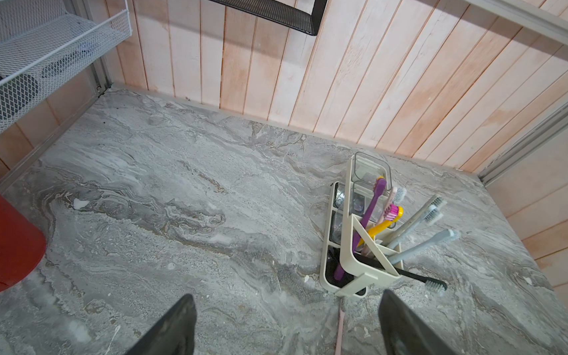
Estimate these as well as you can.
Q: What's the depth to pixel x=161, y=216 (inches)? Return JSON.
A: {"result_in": 15.1}
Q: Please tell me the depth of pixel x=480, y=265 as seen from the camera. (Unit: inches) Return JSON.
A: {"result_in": 19.5}
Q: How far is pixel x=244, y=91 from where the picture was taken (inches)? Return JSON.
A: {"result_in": 23.3}
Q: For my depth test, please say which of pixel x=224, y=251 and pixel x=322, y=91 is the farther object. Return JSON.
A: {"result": "pixel x=322, y=91"}
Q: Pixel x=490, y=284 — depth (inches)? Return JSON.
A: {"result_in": 18.5}
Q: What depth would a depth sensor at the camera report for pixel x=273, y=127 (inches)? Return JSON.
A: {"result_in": 23.7}
